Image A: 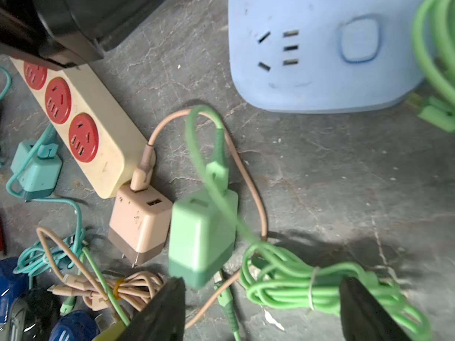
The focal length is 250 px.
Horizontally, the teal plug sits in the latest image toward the left.
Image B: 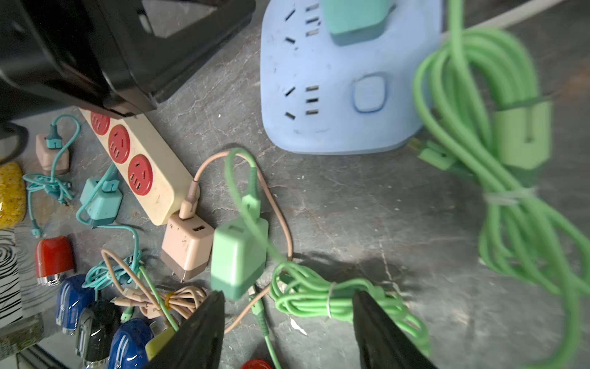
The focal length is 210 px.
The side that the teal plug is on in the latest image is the left.
